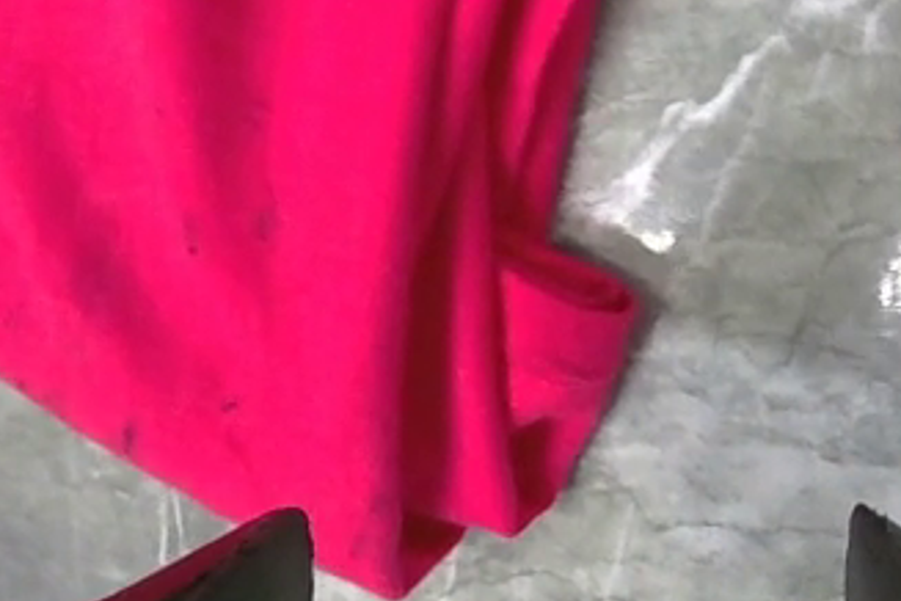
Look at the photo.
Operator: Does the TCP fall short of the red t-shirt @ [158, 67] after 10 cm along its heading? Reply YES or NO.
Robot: NO
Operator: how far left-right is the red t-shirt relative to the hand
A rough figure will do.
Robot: left: 6 cm
